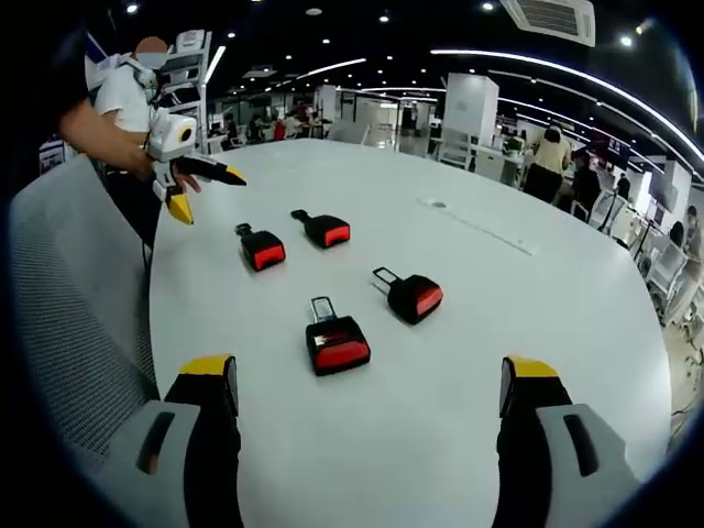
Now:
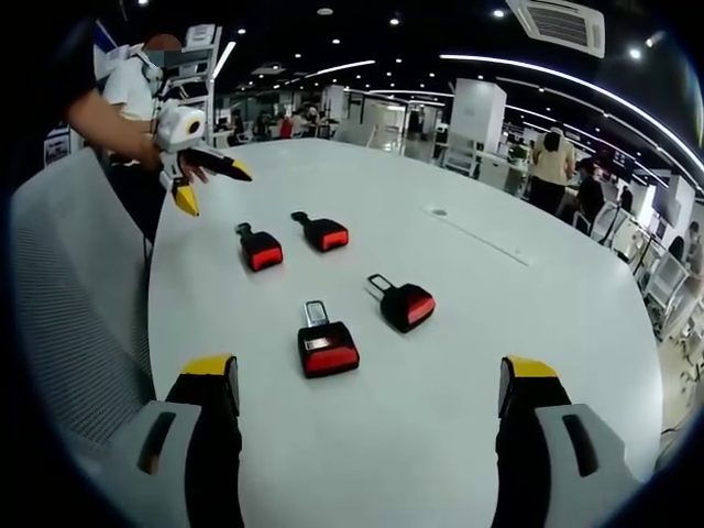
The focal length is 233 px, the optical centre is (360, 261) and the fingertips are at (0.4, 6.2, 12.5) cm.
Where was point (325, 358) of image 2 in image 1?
[335, 354]
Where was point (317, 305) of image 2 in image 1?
[323, 301]
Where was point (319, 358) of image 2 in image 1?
[329, 353]
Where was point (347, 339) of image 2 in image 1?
[356, 333]
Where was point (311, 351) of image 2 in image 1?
[321, 347]
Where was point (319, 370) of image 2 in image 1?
[329, 366]
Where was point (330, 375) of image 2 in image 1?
[340, 371]
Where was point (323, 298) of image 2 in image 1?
[329, 294]
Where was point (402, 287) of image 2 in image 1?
[408, 279]
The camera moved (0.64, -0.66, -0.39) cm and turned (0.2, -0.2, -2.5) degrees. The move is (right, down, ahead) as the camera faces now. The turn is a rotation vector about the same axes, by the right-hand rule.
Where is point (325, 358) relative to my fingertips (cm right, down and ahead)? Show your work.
Match in image 1: (335, 354)
Lens distortion: small
Corrected for the turn = (335, 354) rotated by (-0.2, 0.2, 2.5) degrees = (332, 354)
Parallax in x = 332 − 325 = 7 px, too small to triangulate
Depth ≈ 18.7 cm
Right of the camera ≈ -3.0 cm
Down from the camera ≈ 8.4 cm
From the fingertips = (right, down, depth) − fingertips = (-3.0, 8.4, 18.7) − (0.4, 6.2, 12.5) = (-3.4, 2.2, 6.2) cm
Is that point where the fingertips would close? no
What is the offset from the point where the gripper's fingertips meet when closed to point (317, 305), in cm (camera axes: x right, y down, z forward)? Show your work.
Match in image 1: (323, 301)
Lens distortion: small
Corrected for the turn = (323, 301) rotated by (-0.2, 0.2, 2.5) degrees = (322, 300)
Parallax in x = 322 − 317 = 5 px, too small to triangulate
Depth ≈ 25.7 cm
Right of the camera ≈ -4.9 cm
Down from the camera ≈ 5.0 cm
From the fingertips = (right, down, depth) − fingertips = (-4.9, 5.0, 25.7) − (0.4, 6.2, 12.5) = (-5.3, -1.2, 13.2) cm
Is that point where the fingertips would close? no
